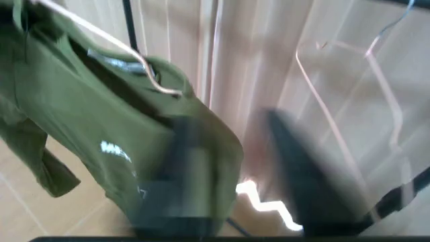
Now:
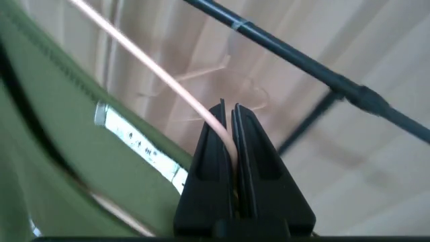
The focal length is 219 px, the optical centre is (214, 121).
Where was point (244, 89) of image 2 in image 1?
[368, 78]
